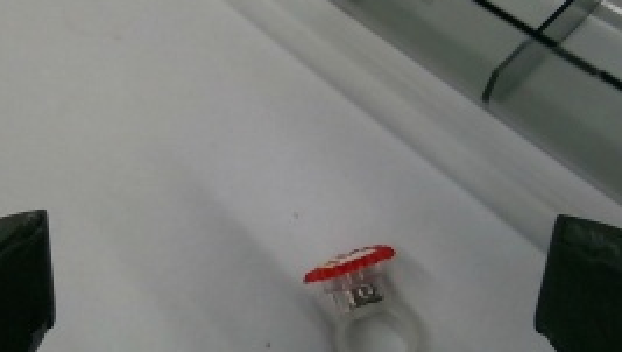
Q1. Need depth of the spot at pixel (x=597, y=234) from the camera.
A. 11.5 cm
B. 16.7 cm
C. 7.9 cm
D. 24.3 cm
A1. C

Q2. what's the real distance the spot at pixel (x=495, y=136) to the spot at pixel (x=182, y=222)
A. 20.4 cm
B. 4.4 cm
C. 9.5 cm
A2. C

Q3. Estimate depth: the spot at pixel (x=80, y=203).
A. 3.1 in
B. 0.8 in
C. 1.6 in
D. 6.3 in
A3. D

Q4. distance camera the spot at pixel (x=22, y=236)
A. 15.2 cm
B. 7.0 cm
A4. B

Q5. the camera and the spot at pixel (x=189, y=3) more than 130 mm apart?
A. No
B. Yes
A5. B

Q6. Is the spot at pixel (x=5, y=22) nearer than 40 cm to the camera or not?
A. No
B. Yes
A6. B

